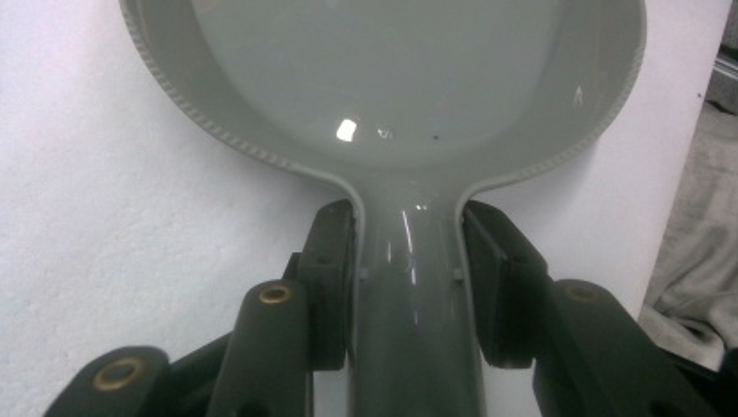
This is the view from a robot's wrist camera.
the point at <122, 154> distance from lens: 12.8 centimetres
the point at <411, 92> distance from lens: 13.5 centimetres
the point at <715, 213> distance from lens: 28.0 centimetres
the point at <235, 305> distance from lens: 11.6 centimetres
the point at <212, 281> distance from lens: 11.8 centimetres
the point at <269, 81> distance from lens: 13.0 centimetres
